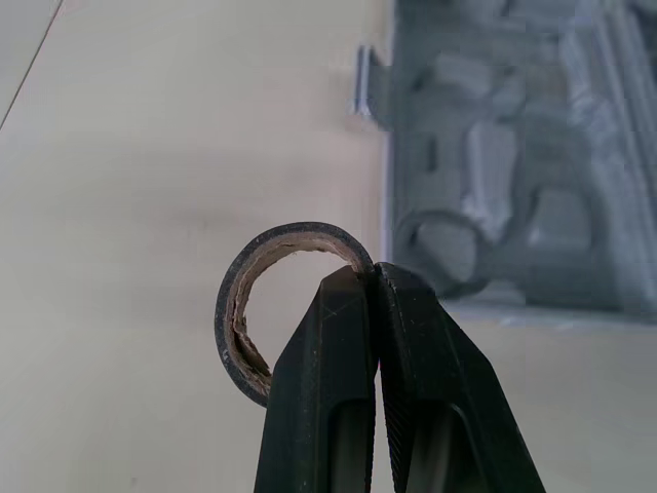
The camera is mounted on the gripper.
camera to the black tape roll seen at (238, 328) distance pls
Answer in cm. Just the number.
9
What's the range from the camera to the spot at (611, 229), in cm? Just the number.
19
Figure out whether the spot at (473, 274) or the spot at (243, 272) is nearer the camera.
spot at (243, 272)
